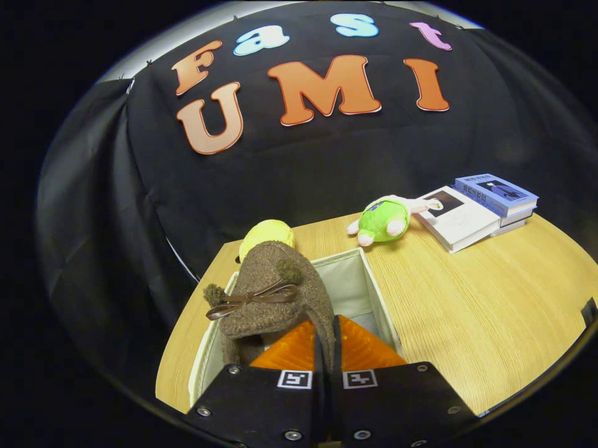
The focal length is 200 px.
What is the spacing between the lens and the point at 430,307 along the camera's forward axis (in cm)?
26.9

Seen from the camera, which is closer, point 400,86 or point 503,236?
point 503,236

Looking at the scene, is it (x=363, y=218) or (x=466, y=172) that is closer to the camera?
(x=363, y=218)

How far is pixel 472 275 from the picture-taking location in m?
0.281

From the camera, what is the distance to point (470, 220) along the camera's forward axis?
0.361 metres

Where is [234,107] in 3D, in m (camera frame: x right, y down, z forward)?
(-0.253, -0.485, 0.603)

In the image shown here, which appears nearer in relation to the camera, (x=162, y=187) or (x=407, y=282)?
(x=407, y=282)

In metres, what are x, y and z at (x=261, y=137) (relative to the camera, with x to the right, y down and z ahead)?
(-0.140, -0.347, 0.656)

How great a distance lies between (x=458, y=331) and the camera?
0.655 ft

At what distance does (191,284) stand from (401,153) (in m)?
1.191

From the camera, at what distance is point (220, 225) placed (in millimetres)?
850

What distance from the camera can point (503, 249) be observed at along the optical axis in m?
0.288

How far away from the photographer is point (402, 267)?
38.6 cm

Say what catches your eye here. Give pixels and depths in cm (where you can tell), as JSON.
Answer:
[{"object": "brown woolly shoe", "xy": [273, 289]}, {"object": "green plush toy", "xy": [387, 219], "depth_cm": 41.7}, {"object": "table", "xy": [485, 298], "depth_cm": 22.0}, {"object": "open white fabric storage box", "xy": [376, 292]}]

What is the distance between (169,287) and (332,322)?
97.2 cm

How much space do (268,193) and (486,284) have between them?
0.741 meters

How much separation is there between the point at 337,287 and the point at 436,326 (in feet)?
0.611

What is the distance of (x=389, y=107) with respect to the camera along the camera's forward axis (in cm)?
55.2
